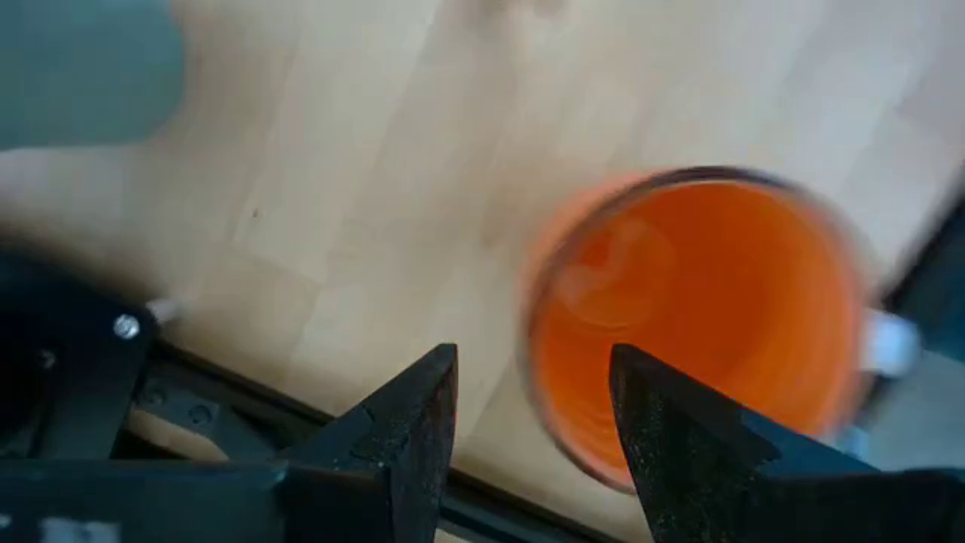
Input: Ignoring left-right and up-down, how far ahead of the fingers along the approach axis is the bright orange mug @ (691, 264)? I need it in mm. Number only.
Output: 107
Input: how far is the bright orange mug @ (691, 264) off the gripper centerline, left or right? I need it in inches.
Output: right: 3
